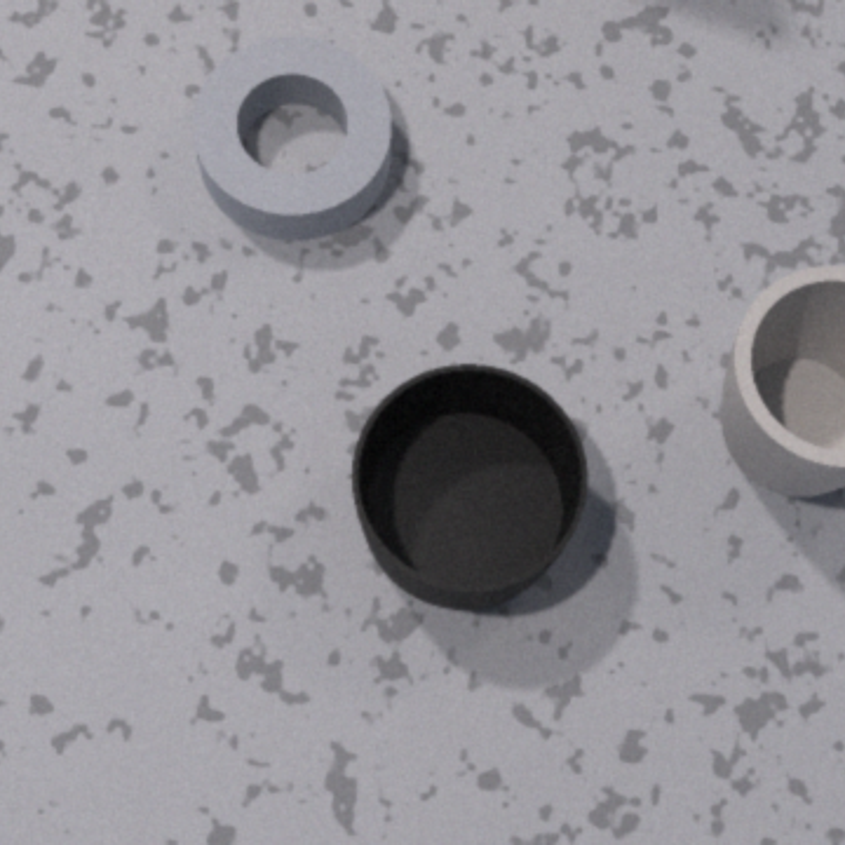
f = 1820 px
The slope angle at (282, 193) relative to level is 0 degrees.
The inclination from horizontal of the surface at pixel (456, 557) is 0 degrees.
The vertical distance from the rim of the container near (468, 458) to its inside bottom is 32 mm.
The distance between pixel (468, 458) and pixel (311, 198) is 87 mm.
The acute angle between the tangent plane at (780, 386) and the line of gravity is 90 degrees.
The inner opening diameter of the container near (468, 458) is 59 mm.
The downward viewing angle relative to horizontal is 73 degrees.
